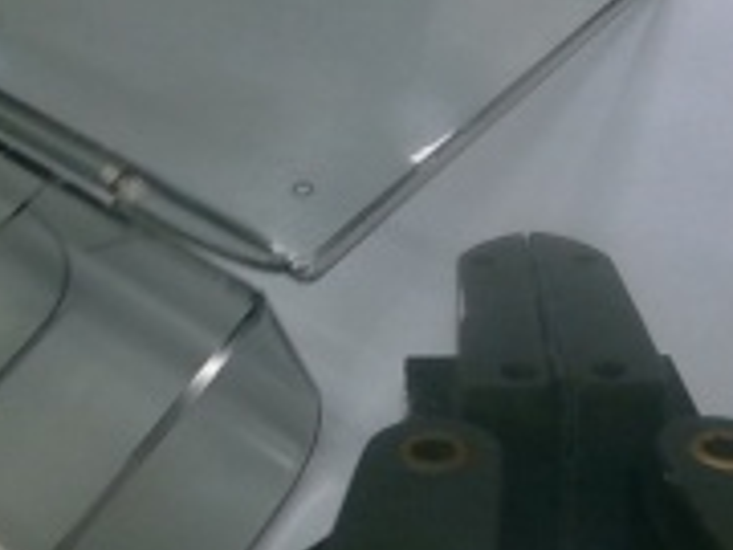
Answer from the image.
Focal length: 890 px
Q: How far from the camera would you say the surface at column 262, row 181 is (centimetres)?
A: Close to 17.7 cm.
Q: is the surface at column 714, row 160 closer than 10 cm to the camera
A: no
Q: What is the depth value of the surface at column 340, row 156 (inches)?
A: Roughly 7.0 in from the viewpoint.
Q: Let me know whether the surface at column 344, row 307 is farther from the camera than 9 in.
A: no
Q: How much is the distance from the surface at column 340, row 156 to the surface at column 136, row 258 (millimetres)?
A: I get 44 mm.
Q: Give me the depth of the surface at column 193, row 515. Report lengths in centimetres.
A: Looks like 14.7 cm.
